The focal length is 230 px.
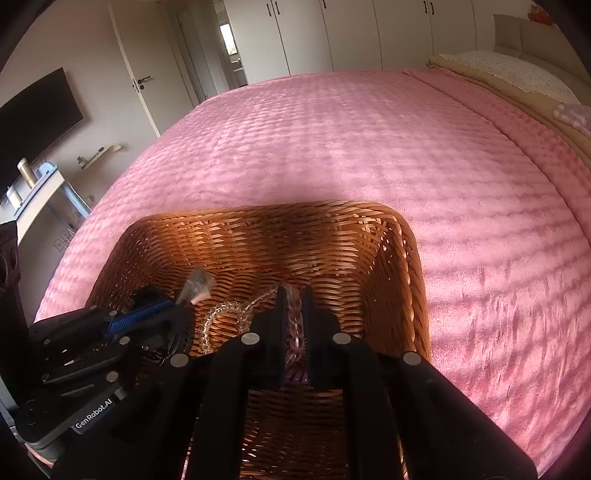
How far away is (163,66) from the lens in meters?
1.58

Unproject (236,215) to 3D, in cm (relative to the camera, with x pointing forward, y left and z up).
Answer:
(19.1, 5.0, 2.1)

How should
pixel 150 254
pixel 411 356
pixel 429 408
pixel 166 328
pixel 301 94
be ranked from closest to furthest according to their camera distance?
1. pixel 429 408
2. pixel 411 356
3. pixel 166 328
4. pixel 150 254
5. pixel 301 94

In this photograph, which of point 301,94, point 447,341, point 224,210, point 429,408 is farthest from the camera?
point 301,94

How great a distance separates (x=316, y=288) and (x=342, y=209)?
0.227 ft

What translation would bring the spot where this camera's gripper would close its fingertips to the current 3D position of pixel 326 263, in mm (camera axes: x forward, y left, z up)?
(64, -27, 17)

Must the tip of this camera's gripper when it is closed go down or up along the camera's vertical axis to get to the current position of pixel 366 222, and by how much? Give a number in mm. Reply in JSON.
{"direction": "up", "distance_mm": 49}

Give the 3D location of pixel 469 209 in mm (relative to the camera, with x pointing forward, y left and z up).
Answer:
(215, -213, 37)

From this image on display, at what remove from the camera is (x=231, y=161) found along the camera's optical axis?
0.39m

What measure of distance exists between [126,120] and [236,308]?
2155 millimetres

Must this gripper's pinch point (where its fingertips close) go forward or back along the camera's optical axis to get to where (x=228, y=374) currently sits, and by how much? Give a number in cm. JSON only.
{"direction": "back", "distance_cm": 7.0}

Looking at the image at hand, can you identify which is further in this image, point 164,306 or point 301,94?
point 301,94

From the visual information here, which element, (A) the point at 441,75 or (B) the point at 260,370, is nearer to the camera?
(B) the point at 260,370

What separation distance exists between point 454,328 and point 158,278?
30.3 centimetres

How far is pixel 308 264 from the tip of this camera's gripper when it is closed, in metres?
0.07

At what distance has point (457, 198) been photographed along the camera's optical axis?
230mm

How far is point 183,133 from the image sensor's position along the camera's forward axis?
62.3cm

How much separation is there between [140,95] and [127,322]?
2309mm

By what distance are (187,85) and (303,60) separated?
159.9cm

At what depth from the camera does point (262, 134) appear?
43.8 centimetres

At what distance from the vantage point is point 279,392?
136mm

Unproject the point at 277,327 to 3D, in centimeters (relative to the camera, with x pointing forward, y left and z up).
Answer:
(8.6, 0.7, -3.5)

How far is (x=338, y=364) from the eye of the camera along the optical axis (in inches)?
2.77

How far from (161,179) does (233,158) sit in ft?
0.58

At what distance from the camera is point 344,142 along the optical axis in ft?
1.17

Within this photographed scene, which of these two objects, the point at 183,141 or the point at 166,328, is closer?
the point at 166,328

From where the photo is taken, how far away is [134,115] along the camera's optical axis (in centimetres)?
143.8
